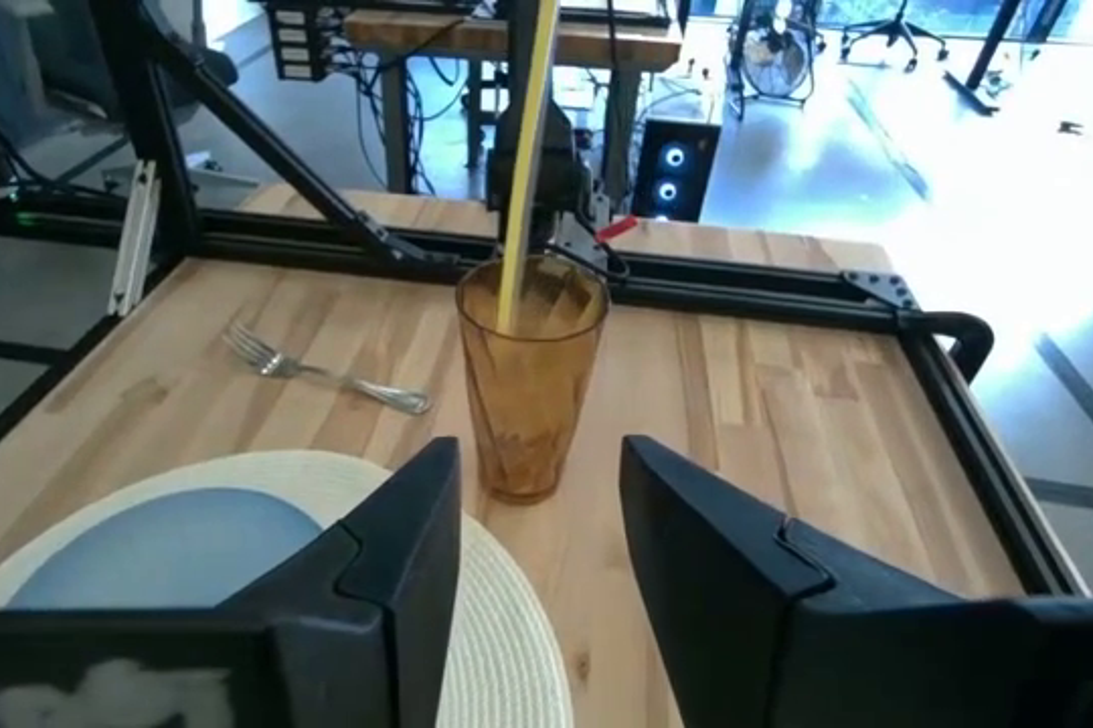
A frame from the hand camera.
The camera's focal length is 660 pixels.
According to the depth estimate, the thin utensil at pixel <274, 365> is 0.568 metres from the camera.
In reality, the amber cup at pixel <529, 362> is 0.073 metres wide.
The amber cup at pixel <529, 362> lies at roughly 0.367 metres from the camera.
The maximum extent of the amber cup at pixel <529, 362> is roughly 0.169 metres.
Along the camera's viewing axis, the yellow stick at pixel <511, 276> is 0.382 metres out.
